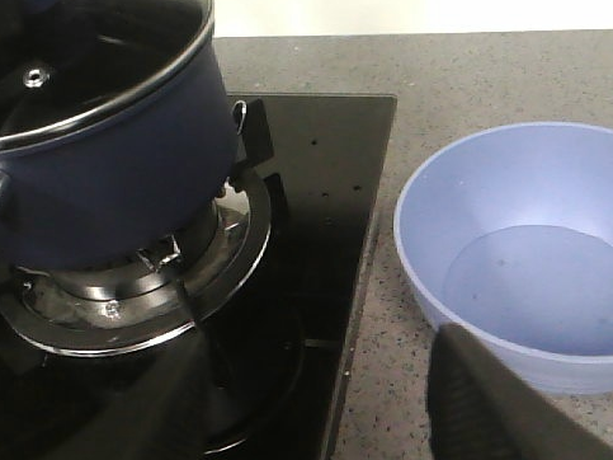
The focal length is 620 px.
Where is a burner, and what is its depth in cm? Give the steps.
Pixel: (119, 306)
Edge pixels: (15, 330), (269, 230)
Size in pixels = sqrt((269 - 15)^2 + (330 - 230)^2) = 273 px
True size ≈ 15.7 cm
Distance from the camera = focal length * true size / size in pixels = 620 * 15.7 / 273 = 35.7 cm
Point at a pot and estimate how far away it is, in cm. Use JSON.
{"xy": [74, 137], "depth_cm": 25.9}
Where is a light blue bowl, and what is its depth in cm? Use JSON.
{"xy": [562, 239], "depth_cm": 35.2}
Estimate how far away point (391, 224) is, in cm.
39.8
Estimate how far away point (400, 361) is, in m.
0.33
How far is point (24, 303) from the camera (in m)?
0.37
